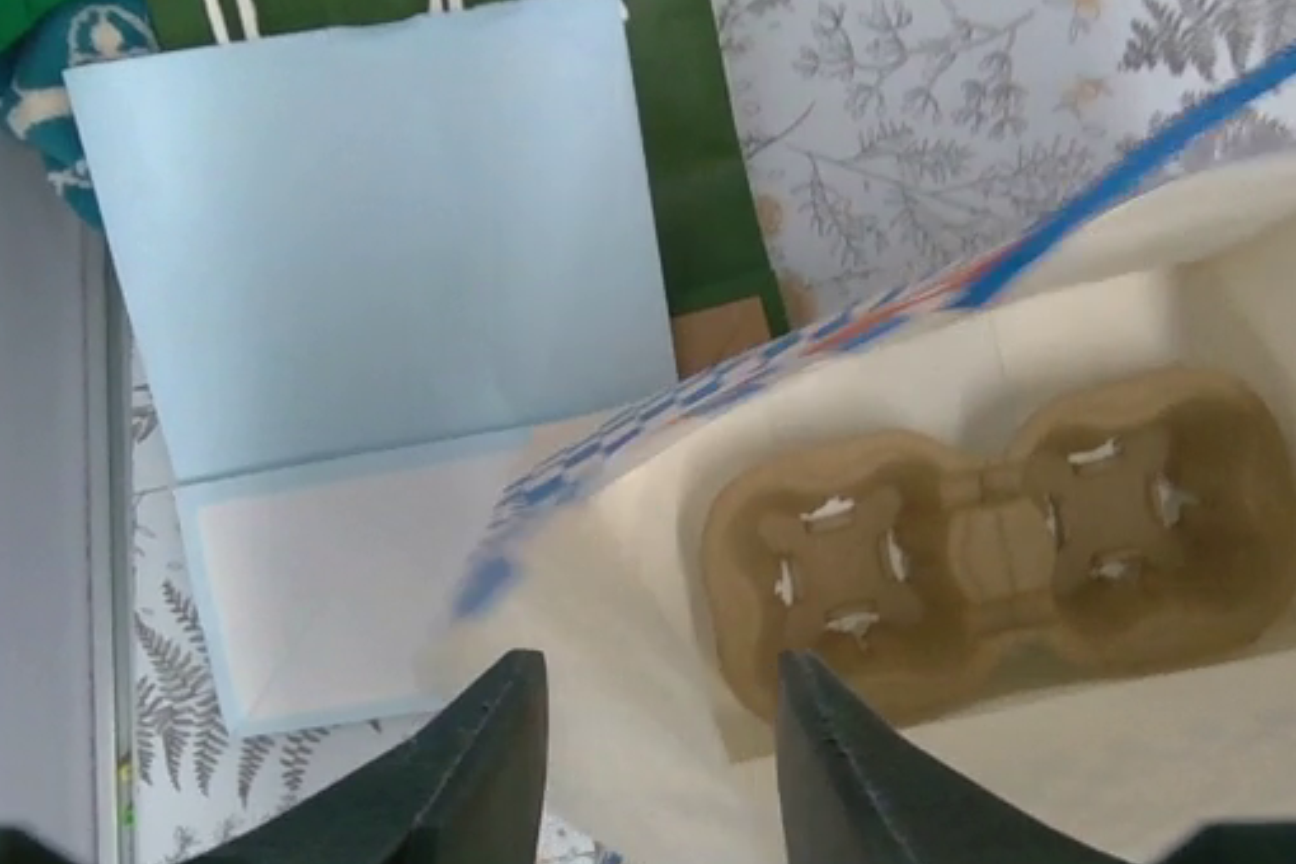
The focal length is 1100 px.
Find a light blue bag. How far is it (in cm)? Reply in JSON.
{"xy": [372, 181], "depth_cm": 40.8}
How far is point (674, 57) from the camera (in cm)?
42.6
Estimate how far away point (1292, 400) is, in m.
0.389
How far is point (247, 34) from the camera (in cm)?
39.9
